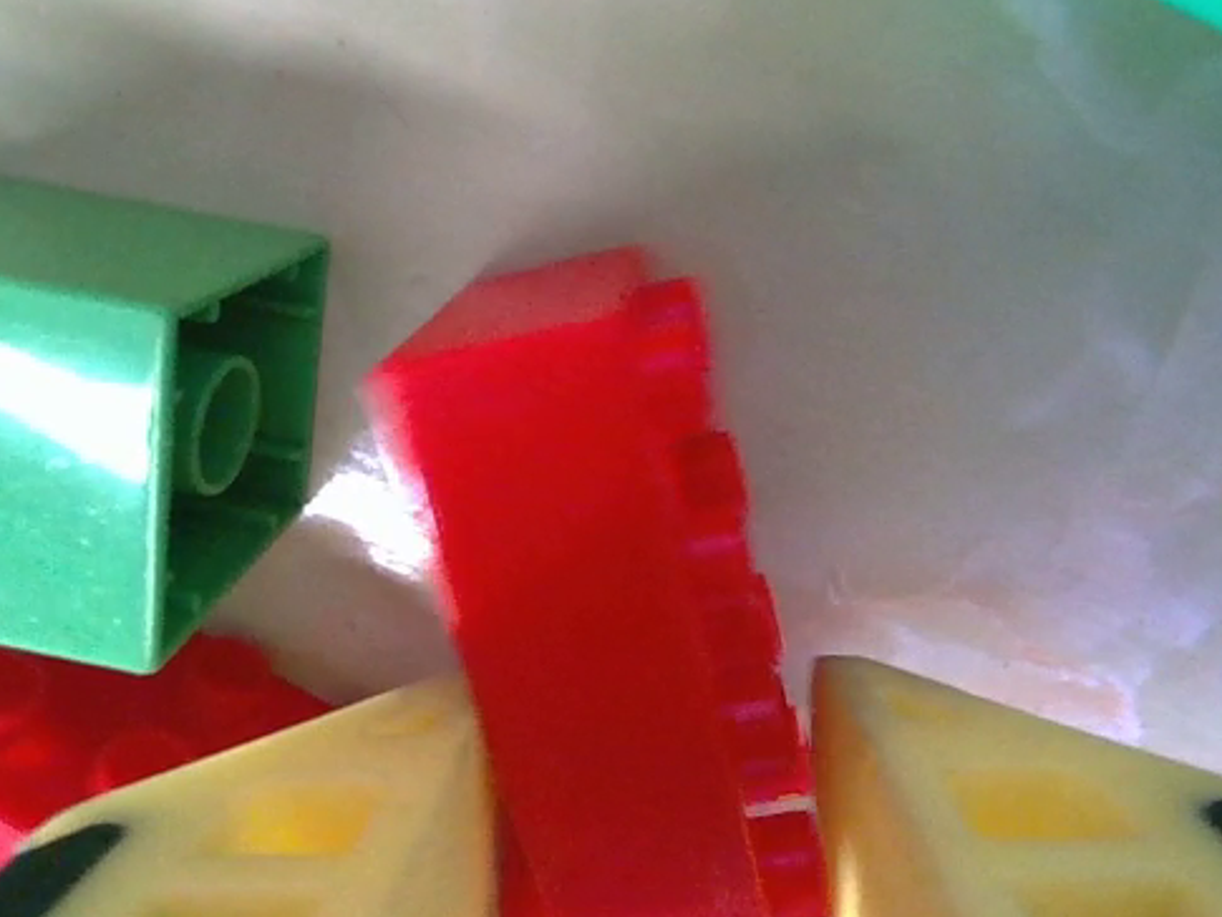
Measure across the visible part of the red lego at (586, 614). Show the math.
Real size ~ 2.4 cm
Edge pixels: (460, 645), (756, 574)
Apparent size = sqrt((756 - 460)**2 + (645 - 574)**2) = 304 px
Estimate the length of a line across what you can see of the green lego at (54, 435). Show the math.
Real size ~ 4.3 cm
Edge pixels: (24, 649), (89, 195)
Apparent size = sqrt((89 - 24)**2 + (649 - 195)**2) = 459 px
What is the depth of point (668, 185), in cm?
9.8
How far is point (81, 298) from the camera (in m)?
0.072
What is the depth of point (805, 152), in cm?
9.6
